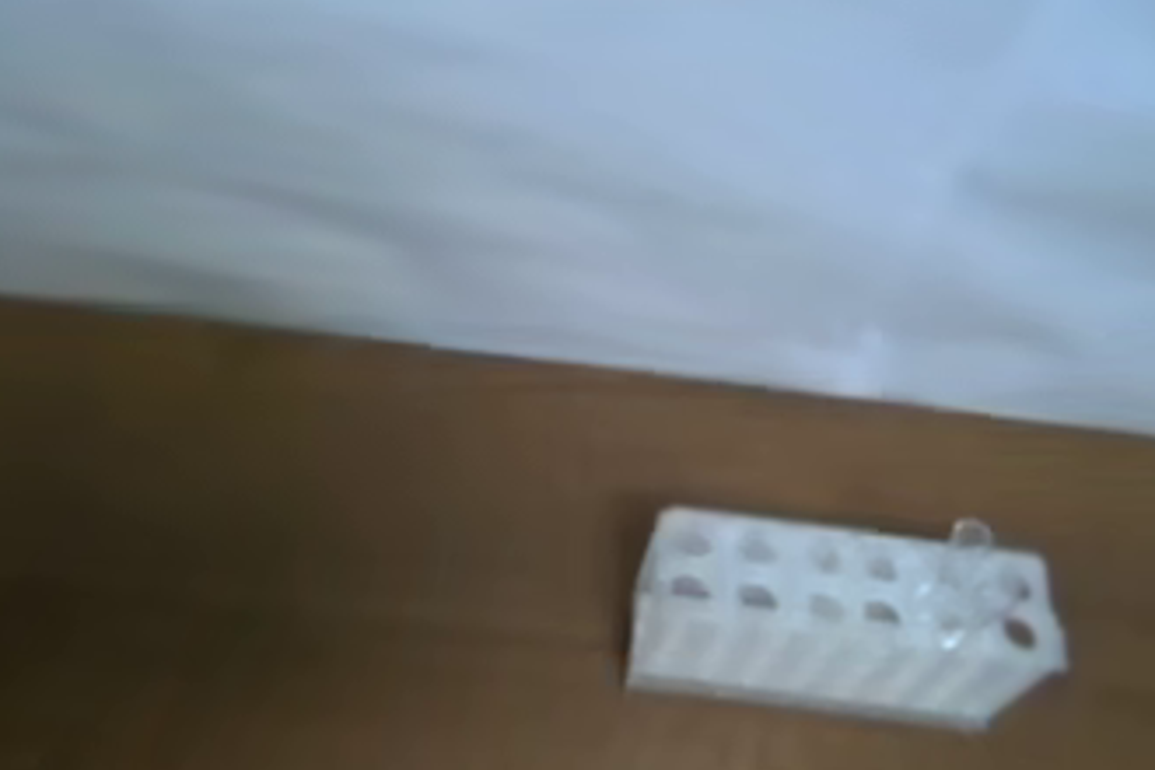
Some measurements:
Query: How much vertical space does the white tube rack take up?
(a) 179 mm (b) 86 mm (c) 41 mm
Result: b
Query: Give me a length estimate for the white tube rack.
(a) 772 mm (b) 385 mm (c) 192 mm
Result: c
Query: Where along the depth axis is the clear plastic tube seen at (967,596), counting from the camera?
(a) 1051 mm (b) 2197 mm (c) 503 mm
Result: c
